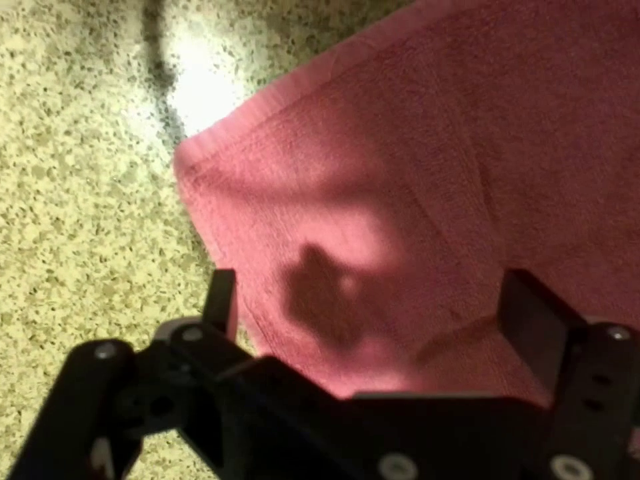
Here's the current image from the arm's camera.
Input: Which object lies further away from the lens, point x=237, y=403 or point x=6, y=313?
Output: Point x=6, y=313.
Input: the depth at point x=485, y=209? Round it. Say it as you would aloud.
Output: Twenty-six centimetres.
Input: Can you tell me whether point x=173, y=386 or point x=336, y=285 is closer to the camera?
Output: Point x=173, y=386.
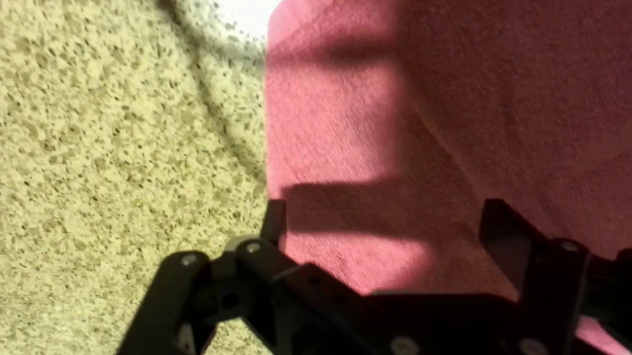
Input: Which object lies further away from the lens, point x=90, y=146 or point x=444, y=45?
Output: Point x=90, y=146.
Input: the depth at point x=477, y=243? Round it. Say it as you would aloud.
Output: Nineteen centimetres.
